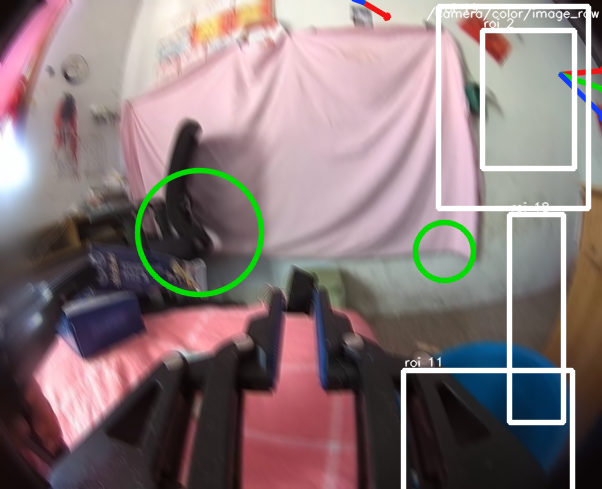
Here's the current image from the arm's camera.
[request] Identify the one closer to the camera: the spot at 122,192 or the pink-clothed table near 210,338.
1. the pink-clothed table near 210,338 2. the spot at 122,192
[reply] 1
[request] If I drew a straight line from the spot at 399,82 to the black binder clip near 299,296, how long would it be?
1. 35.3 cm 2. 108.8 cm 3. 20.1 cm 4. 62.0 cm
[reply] 2
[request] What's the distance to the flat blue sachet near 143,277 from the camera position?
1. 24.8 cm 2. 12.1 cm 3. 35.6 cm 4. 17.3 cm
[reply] 4
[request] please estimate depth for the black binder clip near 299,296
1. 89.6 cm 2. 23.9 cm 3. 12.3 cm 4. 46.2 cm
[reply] 3
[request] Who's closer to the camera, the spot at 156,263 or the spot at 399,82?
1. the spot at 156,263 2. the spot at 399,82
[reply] 1
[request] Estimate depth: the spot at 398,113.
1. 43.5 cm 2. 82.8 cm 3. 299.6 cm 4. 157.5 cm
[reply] 2
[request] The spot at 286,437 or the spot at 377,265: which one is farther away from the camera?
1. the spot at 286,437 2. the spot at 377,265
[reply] 2
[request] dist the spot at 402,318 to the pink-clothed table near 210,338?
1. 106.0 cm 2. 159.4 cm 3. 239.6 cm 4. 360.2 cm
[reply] 1
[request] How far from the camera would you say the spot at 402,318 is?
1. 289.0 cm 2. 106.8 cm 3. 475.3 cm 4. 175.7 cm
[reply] 2
